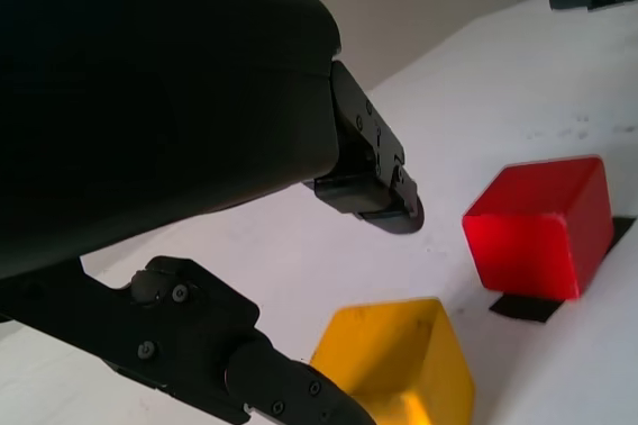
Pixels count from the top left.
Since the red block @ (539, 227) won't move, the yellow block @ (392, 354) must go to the right in the image to meet it.
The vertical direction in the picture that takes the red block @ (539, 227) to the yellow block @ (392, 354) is down.
